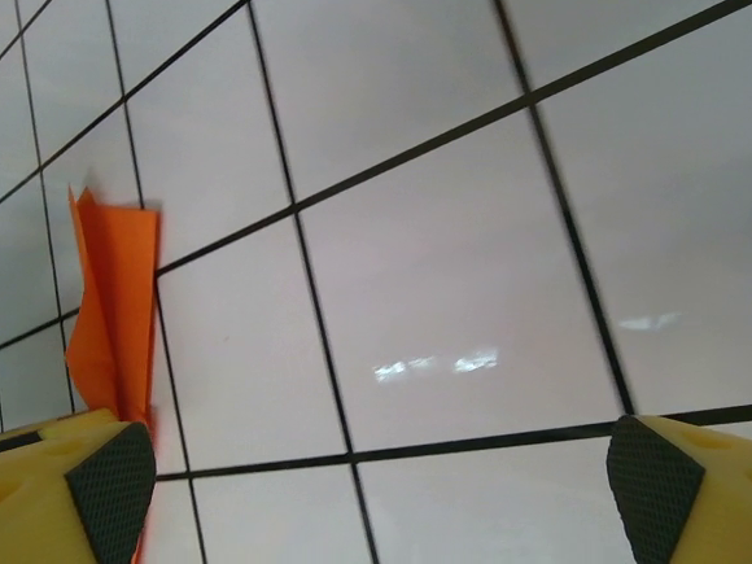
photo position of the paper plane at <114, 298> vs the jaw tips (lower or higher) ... higher
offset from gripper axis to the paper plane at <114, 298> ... 14 cm left, 7 cm down
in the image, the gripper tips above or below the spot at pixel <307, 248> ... below
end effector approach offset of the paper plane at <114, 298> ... 17 cm
